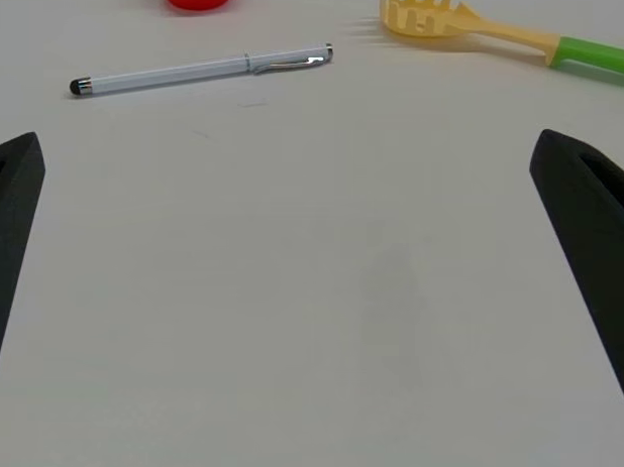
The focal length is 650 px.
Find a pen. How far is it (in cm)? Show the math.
Position in the image: (306, 57)
Edges: (70, 90), (332, 53)
Apparent size = √((332 - 70)² + (90 - 53)²) = 265 px
True size ≈ 13.9 cm
Depth = focal length · true size / apparent size = 650 · 13.9 / 265 = 34.1 cm
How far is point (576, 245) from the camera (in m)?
0.11
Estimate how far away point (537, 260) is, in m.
0.25
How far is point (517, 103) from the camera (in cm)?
32.3
